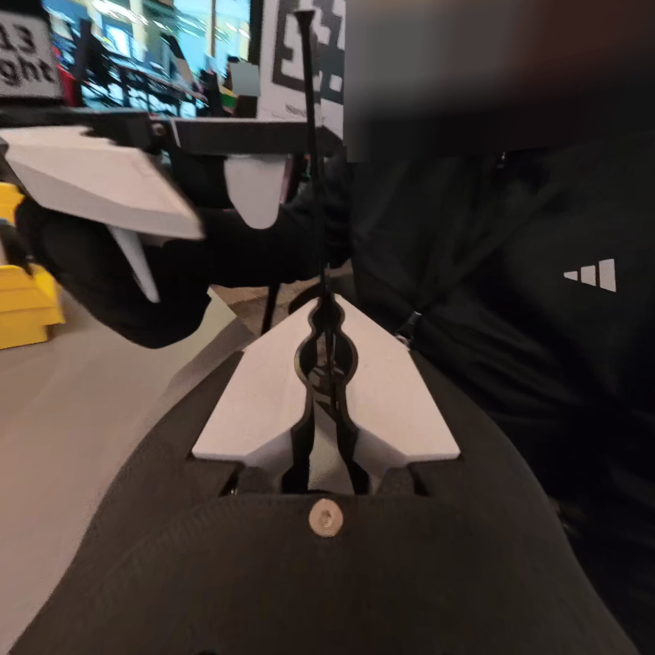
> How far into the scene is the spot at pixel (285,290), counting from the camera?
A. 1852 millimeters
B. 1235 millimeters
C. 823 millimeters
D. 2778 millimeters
A
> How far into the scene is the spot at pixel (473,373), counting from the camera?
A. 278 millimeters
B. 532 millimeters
A
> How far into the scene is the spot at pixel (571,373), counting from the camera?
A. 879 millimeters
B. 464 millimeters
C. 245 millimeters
C
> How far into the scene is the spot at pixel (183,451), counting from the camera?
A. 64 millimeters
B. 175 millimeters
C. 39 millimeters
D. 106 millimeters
A
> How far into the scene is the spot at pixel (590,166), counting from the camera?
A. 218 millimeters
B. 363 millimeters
A
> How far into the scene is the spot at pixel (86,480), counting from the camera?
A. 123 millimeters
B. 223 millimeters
B
